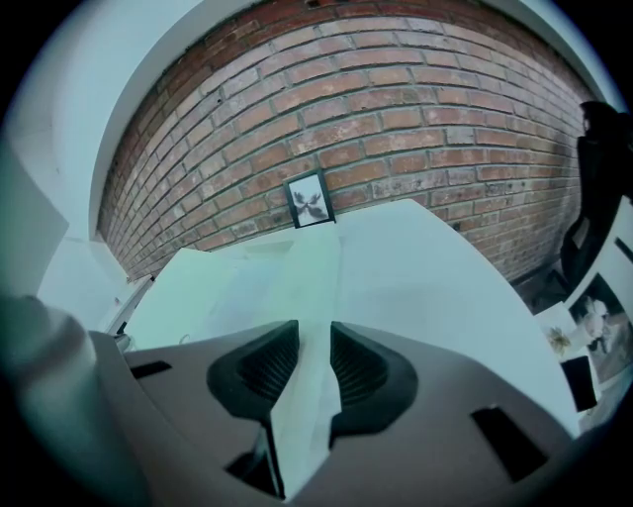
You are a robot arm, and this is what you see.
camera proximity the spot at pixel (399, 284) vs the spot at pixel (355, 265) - the spot at pixel (399, 284)
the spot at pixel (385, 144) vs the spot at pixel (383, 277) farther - the spot at pixel (385, 144)
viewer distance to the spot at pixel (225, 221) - 18.8 inches
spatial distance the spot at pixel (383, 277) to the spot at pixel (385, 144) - 13.2 inches
